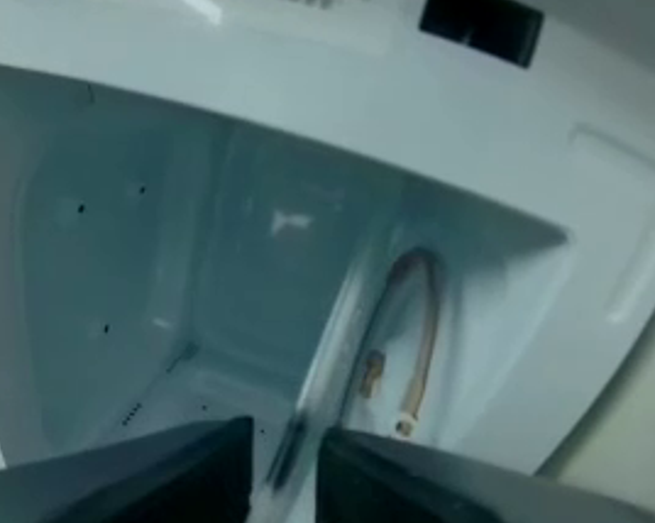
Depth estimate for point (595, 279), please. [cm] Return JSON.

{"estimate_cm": 9.5}

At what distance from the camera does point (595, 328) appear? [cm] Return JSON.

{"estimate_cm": 10.1}

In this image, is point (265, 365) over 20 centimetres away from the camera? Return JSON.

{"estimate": true}

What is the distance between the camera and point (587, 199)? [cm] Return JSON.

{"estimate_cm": 9.6}

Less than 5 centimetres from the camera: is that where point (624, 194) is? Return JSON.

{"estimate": false}

